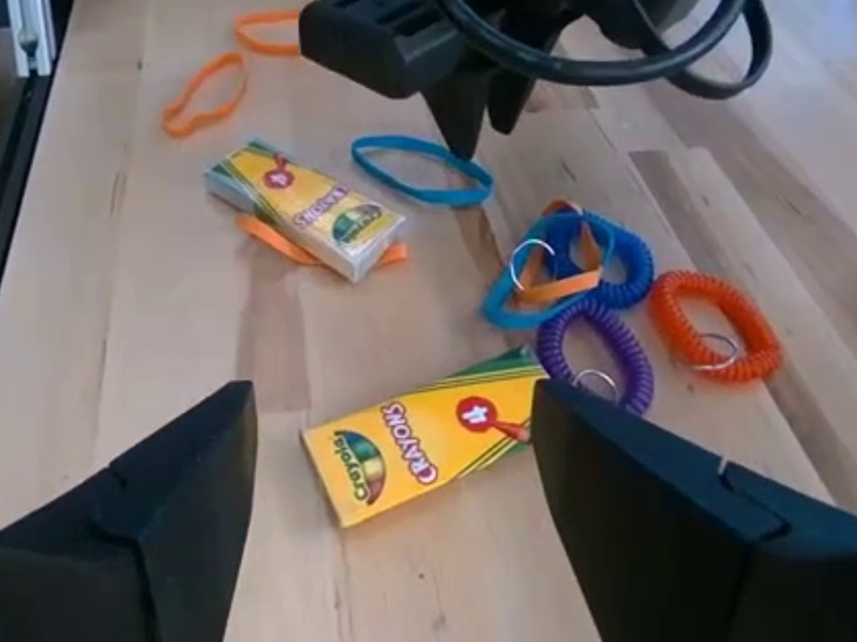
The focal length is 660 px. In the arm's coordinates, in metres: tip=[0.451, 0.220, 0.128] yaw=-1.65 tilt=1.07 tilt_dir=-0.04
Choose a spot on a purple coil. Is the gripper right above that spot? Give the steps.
Purple coil: at (620, 340)
Spot straight below the gripper: (408, 619)
Gap right in the image ≈ 0.093 m
Gap up in the image ≈ 0.104 m
Image right, in the arm's axes = (cos(yaw), sin(yaw)) = (cos(-1.65), sin(-1.65)) = (-0.079, -0.997)
Image up, in the arm's axes = (-sin(yaw), cos(yaw)) = (0.997, -0.079)
Move = gap right × image right + gap up × image up = 0.093 × (-0.079, -0.997) + 0.104 × (0.997, -0.079) = (0.096, -0.101) m
Goal = tip + move = (0.451, 0.220) + (0.096, -0.101) = (0.547, 0.119) m
Distance to move = √(0.096² + (-0.101)²) = 0.139 m
Lined up (within 0.02 m)? 0.139 ≥ 0.02, so no
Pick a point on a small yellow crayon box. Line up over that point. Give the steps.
Small yellow crayon box: at (401, 446)
Spot straight below the gripper: (408, 619)
Gap right in the image ≈ 0.001 m
Gap up in the image ≈ 0.053 m
Image right, in the arm's axes = (cos(yaw), sin(yaw)) = (cos(-1.65), sin(-1.65)) = (-0.079, -0.997)
Image up, in the arm's axes = (-sin(yaw), cos(yaw)) = (0.997, -0.079)
Move = gap right × image right + gap up × image up = 0.001 × (-0.079, -0.997) + 0.053 × (0.997, -0.079) = (0.053, -0.005) m
Goal = tip + move = (0.451, 0.220) + (0.053, -0.005) = (0.504, 0.215) m
Distance to move = √(0.053² + (-0.005)²) = 0.053 m
Lined up before the move (within 0.02 m)? 0.053 ≥ 0.02, so no
